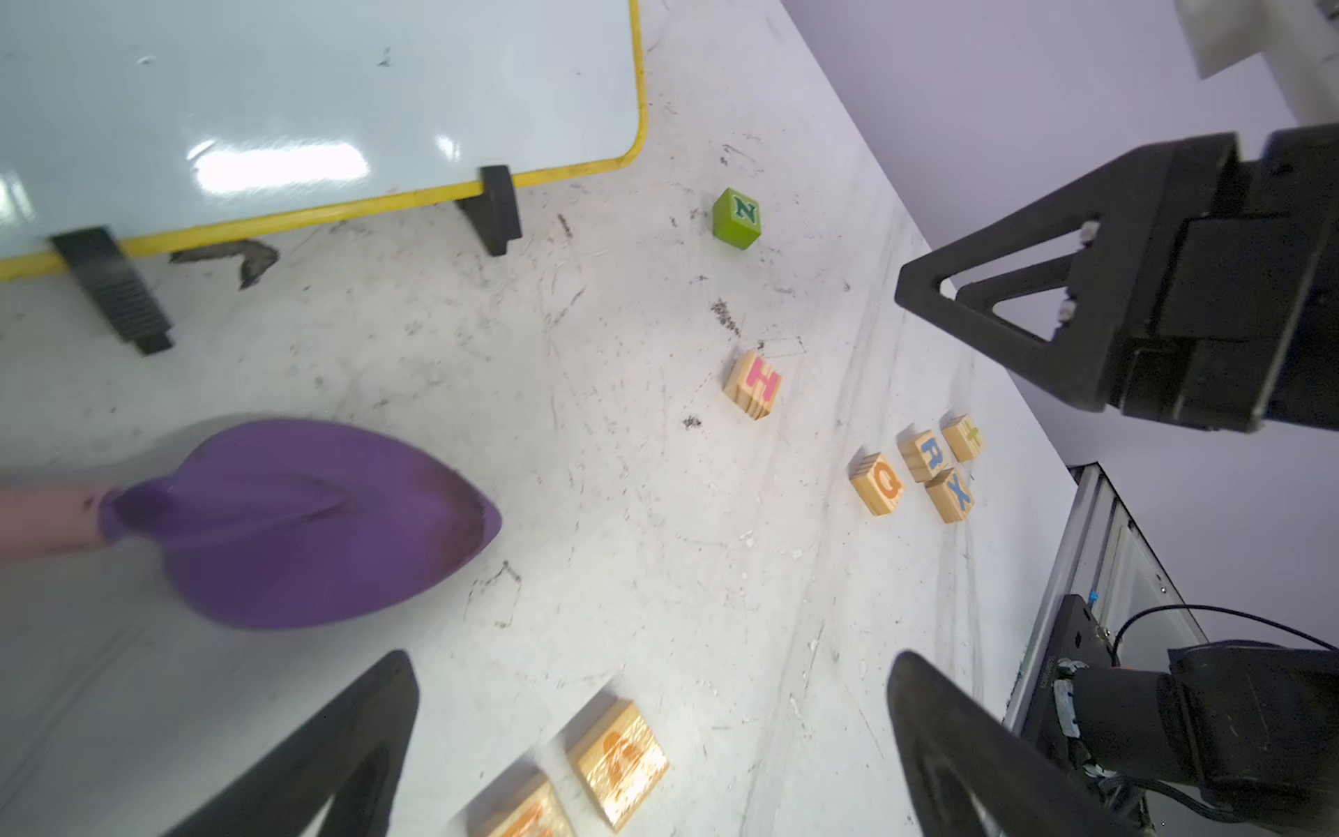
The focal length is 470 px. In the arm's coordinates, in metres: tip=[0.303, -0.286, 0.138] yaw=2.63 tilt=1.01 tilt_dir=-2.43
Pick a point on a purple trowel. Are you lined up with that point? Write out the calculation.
Purple trowel: at (309, 521)
Spot straight below the gripper: (517, 669)
Gap right in the image: about -0.079 m
Gap up in the image: about 0.041 m
Image right, in the arm's axes = (cos(yaw), sin(yaw)) = (cos(2.63), sin(2.63)) = (-0.872, 0.490)
Image up, in the arm's axes = (-sin(yaw), cos(yaw)) = (-0.490, -0.872)
Move = gap right * image right + gap up * image up = -0.079 * (-0.872, 0.490) + 0.041 * (-0.490, -0.872) = (0.049, -0.074) m
Goal = tip + move = (0.303, -0.286) + (0.049, -0.074) = (0.352, -0.360) m
Length of the move = sqrt(0.049^2 + (-0.074)^2) = 0.089 m
Lined up (within 0.02 m)? 0.089 >= 0.02, so no
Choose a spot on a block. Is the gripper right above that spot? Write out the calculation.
Block: at (621, 762)
Spot straight below the gripper: (517, 669)
Gap right in the image: about 0.043 m
Gap up in the image: about -0.031 m
Image right, in the arm's axes = (cos(yaw), sin(yaw)) = (cos(2.63), sin(2.63)) = (-0.872, 0.490)
Image up, in the arm's axes = (-sin(yaw), cos(yaw)) = (-0.490, -0.872)
Move = gap right * image right + gap up * image up = 0.043 * (-0.872, 0.490) + (-0.031) * (-0.490, -0.872) = (-0.022, 0.048) m
Goal = tip + move = (0.303, -0.286) + (-0.022, 0.048) = (0.281, -0.238) m
Length of the move = sqrt((-0.022)^2 + 0.048^2) = 0.053 m
Lined up (within 0.02 m)? 0.053 >= 0.02, so no
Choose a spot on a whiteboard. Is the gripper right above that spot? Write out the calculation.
Whiteboard: at (188, 114)
Spot straight below the gripper: (517, 669)
Gap right in the image: about -0.139 m
Gap up in the image: about 0.152 m
Image right, in the arm's axes = (cos(yaw), sin(yaw)) = (cos(2.63), sin(2.63)) = (-0.872, 0.490)
Image up, in the arm's axes = (-sin(yaw), cos(yaw)) = (-0.490, -0.872)
Move = gap right * image right + gap up * image up = -0.139 * (-0.872, 0.490) + 0.152 * (-0.490, -0.872) = (0.047, -0.201) m
Goal = tip + move = (0.303, -0.286) + (0.047, -0.201) = (0.350, -0.487) m
Length of the move = sqrt(0.047^2 + (-0.201)^2) = 0.206 m
Lined up (within 0.02 m)? 0.206 >= 0.02, so no
